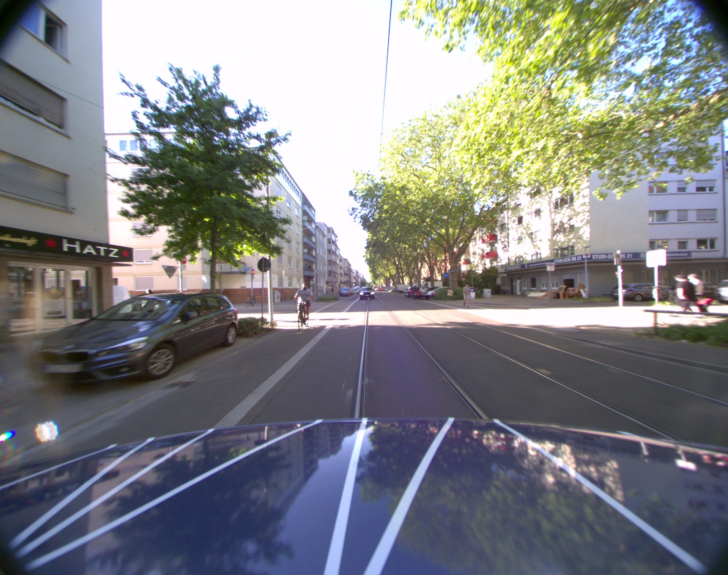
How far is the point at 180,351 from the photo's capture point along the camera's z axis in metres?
5.25

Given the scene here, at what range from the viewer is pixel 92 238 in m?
9.99

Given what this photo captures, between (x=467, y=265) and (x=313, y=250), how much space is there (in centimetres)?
3357

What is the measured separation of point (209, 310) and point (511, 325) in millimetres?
11209

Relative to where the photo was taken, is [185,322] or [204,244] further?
[204,244]

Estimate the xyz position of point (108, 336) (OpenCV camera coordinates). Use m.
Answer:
(-4.50, 0.82, 4.49)

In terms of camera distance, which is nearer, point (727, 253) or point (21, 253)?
point (21, 253)

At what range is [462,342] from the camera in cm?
768

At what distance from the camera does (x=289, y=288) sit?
33955 mm

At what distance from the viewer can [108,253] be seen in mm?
10127

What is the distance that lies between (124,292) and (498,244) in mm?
45694

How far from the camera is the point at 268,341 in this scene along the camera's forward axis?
8769mm

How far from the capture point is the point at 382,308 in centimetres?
2055

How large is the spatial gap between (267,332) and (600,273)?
30.2 metres

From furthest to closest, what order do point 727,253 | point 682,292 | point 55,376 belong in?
point 727,253
point 682,292
point 55,376

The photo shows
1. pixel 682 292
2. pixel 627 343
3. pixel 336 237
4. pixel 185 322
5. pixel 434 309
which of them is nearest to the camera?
pixel 185 322

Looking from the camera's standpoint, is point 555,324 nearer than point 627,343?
No

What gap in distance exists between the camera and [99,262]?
981cm

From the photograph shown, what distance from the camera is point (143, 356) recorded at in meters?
4.34

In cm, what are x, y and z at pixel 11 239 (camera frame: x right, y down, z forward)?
(-1024, -145, 739)

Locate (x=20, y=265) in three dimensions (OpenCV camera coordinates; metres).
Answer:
(-10.65, -0.75, 7.88)

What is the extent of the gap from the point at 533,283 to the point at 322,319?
31022mm

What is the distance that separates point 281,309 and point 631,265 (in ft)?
106
